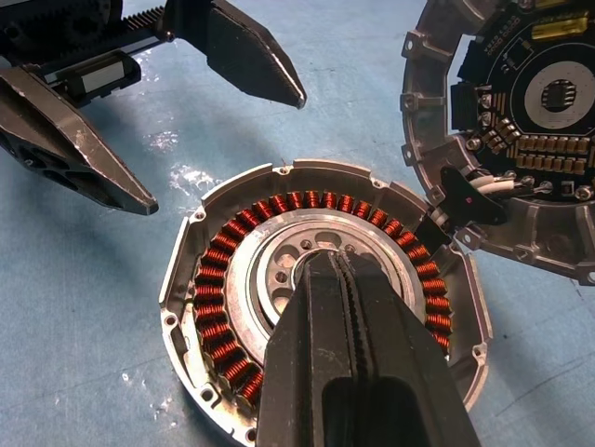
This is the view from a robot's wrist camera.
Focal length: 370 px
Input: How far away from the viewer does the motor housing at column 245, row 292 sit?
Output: About 10.8 centimetres
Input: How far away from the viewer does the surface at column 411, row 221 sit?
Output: About 13.2 centimetres
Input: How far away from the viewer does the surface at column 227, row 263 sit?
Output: About 11.4 centimetres
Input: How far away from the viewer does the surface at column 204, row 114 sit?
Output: About 19.5 centimetres
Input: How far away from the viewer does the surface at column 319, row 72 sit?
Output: About 23.1 centimetres
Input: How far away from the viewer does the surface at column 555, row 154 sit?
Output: About 9.4 centimetres
